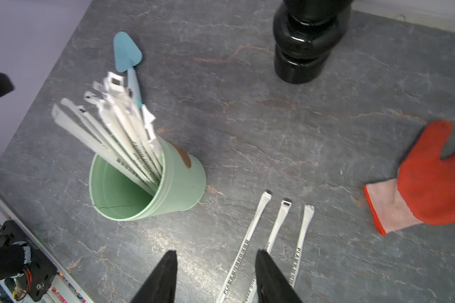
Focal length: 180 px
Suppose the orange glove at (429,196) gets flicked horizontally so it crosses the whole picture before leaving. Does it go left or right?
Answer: Left.
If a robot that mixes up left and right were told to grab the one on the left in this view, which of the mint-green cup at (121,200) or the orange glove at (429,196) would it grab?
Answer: The orange glove.
